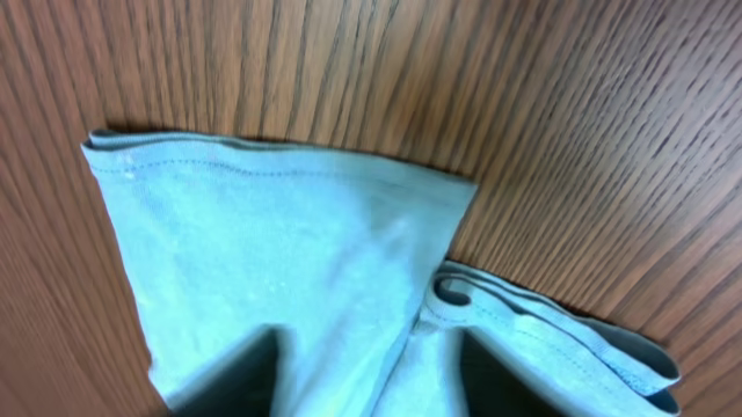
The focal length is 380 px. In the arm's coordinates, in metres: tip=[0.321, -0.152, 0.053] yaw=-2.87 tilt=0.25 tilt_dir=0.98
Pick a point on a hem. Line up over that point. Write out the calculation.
Hem: pixel (278, 161)
Going straight down, the gripper lands at: (397, 215)
Offset right in the picture ≈ -0.045 m
Offset up in the picture ≈ 0.018 m
Picture right, in the arm's axes = (cos(yaw), sin(yaw)) = (cos(-2.87), sin(-2.87)) = (-0.963, -0.268)
Picture up, in the arm's axes = (-sin(yaw), cos(yaw)) = (0.268, -0.963)
Move = offset right · picture right + offset up · picture up = -0.045 · (-0.963, -0.268) + 0.018 · (0.268, -0.963) = (0.048, -0.005) m
New position = tip + move = (0.321, -0.152) + (0.048, -0.005) = (0.369, -0.157) m
Distance to move = √(0.048² + (-0.005)²) = 0.048 m
Lined up already (within 0.02 m)? 0.048 ≥ 0.02, so no
